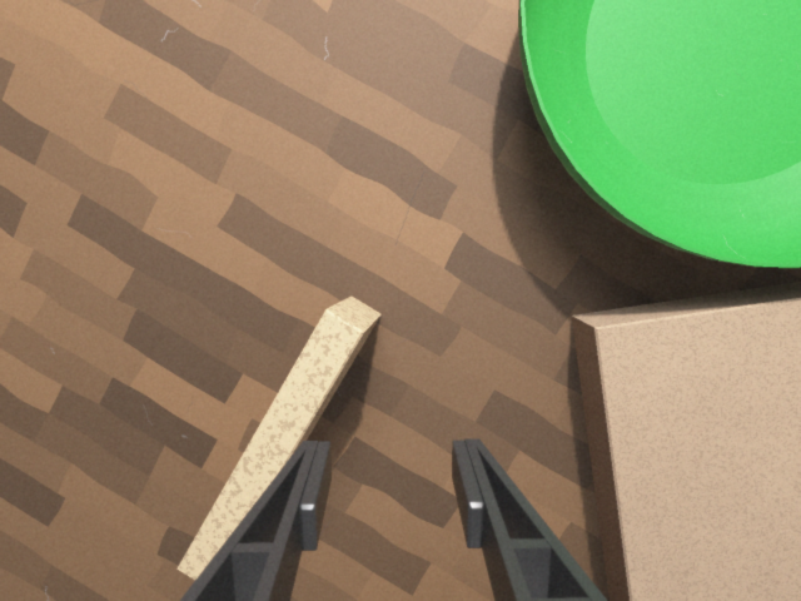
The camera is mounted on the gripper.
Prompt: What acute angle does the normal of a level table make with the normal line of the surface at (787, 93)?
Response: 0 degrees

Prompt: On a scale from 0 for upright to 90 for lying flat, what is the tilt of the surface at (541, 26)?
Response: 46 degrees

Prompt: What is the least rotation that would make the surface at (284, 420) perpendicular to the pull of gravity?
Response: 0 degrees

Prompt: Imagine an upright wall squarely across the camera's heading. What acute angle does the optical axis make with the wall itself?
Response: 8 degrees

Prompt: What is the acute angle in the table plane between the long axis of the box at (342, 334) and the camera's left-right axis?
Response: 59 degrees

